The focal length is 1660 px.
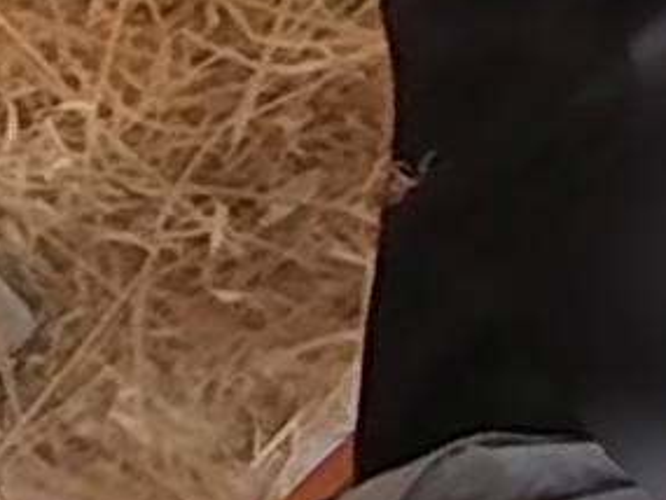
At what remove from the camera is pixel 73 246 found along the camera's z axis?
0.898 m

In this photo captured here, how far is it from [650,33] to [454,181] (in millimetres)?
81

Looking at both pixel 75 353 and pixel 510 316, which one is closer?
pixel 510 316

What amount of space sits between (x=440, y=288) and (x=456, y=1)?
9.9cm

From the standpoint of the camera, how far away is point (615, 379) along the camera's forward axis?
0.576m

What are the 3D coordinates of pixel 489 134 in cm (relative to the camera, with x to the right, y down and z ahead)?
(5.3, -3.9, 57.0)

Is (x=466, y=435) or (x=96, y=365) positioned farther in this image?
(x=96, y=365)

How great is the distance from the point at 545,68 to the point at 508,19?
0.070 ft

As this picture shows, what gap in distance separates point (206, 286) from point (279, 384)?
68 millimetres

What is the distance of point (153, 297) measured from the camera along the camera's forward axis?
907 mm

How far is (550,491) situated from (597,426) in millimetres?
29

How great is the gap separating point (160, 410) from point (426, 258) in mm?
345

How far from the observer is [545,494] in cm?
57.1

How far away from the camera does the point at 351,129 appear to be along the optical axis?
928mm

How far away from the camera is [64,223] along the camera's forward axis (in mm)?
884

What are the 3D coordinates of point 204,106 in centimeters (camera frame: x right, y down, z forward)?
(-6.9, -7.7, 88.9)

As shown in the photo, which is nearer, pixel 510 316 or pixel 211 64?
pixel 510 316

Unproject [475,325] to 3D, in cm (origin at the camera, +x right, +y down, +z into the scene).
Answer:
(4.9, 2.6, 58.4)

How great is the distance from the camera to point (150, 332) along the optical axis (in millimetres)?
910

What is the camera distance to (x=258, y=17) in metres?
0.886

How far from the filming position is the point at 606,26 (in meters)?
0.573
